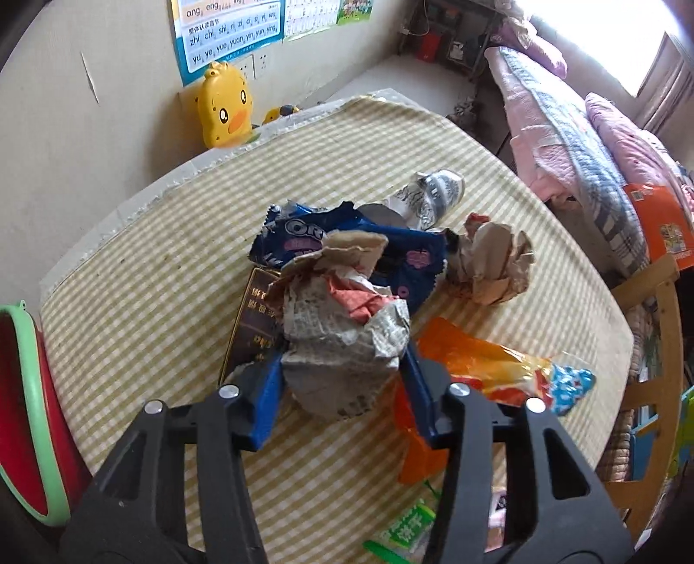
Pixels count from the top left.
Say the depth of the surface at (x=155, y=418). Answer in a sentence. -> From the viewpoint of this photo, the surface at (x=155, y=418) is 5.6 centimetres away.
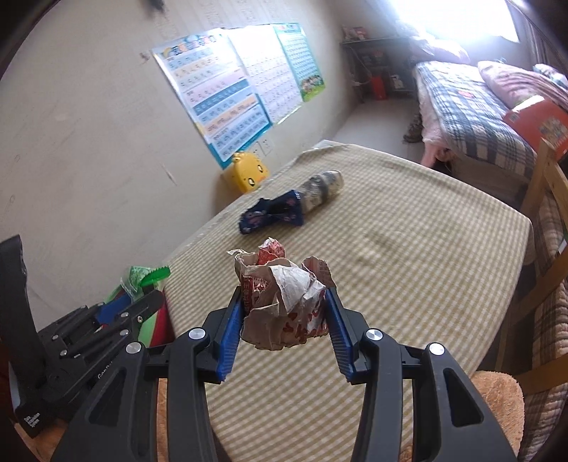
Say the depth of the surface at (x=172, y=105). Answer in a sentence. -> From the viewpoint of this photo, the surface at (x=172, y=105) is 57.3 centimetres away.
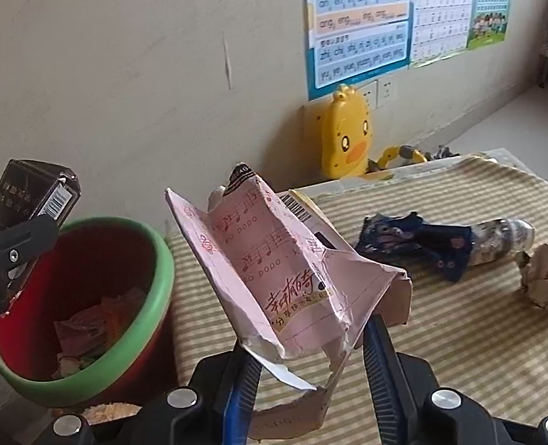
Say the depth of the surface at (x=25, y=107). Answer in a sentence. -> From the viewpoint of this photo, the surface at (x=25, y=107) is 46.3 centimetres away.
